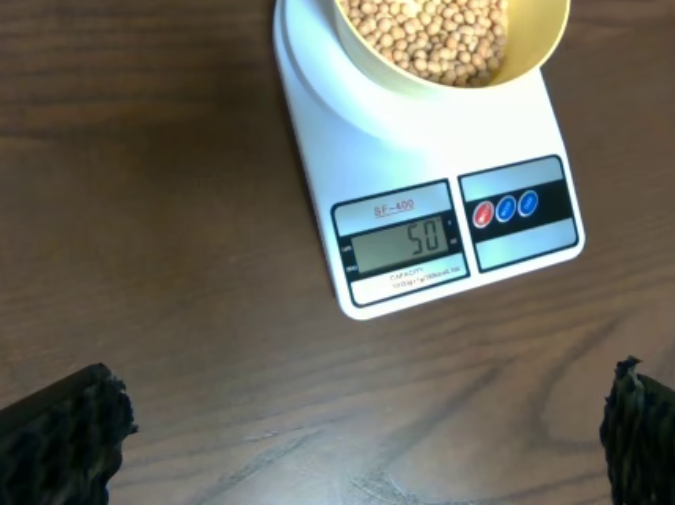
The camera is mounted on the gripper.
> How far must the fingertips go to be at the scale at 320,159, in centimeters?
I estimate 18.3 cm.
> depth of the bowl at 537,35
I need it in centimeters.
25.4 cm from the camera.
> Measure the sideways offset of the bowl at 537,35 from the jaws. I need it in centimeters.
Roughly 8.3 cm to the right.
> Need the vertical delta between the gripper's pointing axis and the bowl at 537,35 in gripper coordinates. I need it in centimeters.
Offset is 4.4 cm up.
